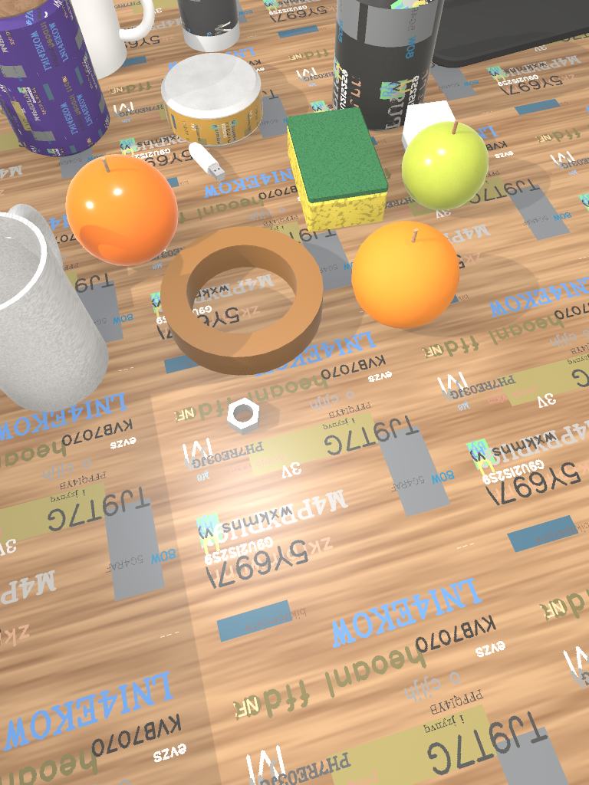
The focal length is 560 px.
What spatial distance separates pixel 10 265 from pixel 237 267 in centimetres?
15.4

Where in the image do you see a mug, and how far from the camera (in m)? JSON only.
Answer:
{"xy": [43, 320], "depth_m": 0.304}

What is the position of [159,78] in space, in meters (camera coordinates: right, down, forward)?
(-0.128, -0.297, 0.530)

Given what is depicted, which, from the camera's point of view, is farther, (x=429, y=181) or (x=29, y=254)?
(x=429, y=181)

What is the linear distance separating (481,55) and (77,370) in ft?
1.536

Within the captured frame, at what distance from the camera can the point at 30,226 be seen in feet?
0.998

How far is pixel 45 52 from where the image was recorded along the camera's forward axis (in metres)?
0.405

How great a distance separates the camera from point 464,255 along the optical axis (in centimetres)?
42.5

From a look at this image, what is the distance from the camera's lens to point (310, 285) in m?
0.384

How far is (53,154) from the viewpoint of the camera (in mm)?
473

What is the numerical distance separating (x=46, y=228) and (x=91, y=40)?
9.94 inches

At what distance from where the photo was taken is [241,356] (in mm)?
359

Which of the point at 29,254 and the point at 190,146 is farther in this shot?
the point at 190,146

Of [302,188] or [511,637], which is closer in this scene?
[511,637]

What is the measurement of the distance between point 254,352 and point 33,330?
0.423 feet

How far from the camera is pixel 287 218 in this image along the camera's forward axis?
1.462ft

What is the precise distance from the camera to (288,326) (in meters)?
0.369

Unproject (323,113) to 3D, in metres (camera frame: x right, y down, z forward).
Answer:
(0.023, -0.223, 0.448)
